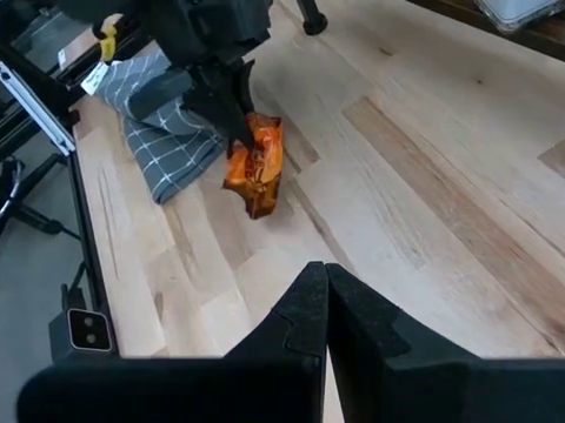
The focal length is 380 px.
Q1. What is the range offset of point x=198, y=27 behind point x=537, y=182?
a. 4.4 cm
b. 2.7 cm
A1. a. 4.4 cm

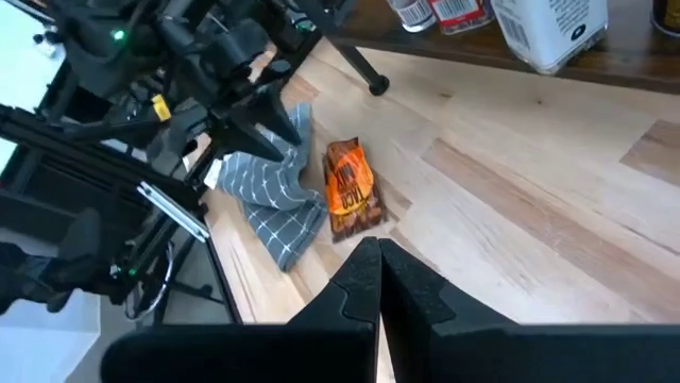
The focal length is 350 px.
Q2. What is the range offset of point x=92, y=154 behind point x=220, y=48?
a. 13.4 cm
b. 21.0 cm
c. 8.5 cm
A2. b. 21.0 cm

